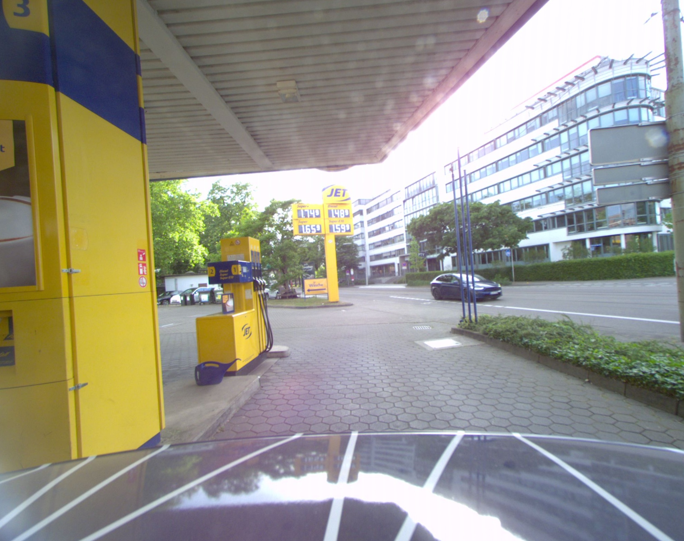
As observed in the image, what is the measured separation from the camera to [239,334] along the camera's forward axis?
502cm

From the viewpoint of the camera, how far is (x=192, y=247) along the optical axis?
37.4m

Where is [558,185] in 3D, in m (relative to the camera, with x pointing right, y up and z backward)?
(24.87, 9.72, -34.97)

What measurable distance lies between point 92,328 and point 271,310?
59.2ft

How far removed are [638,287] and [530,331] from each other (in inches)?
722

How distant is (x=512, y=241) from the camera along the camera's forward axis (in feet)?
91.5

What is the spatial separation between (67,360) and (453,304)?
17.2 metres

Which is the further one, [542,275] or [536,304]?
[542,275]

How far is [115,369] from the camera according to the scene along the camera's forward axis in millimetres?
2403

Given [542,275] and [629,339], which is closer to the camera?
[629,339]

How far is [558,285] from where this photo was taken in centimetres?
2423

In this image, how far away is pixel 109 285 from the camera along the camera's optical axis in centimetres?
244

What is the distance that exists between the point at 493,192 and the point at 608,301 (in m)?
34.2

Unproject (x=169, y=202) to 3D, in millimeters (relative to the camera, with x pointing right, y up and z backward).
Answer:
(-19198, 7642, -36359)

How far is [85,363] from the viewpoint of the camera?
7.12 feet

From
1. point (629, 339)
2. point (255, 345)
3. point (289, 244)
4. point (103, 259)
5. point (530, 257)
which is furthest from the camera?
point (530, 257)

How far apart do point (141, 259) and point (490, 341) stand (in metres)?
6.39

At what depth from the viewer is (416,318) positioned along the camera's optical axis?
42.6 feet

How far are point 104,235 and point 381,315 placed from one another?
12862 millimetres

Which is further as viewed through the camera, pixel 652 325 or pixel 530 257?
pixel 530 257

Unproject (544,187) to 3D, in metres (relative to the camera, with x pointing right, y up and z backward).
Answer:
(24.34, 9.94, -36.62)

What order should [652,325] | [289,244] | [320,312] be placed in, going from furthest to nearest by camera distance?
[289,244] > [320,312] > [652,325]

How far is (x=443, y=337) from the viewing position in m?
8.47
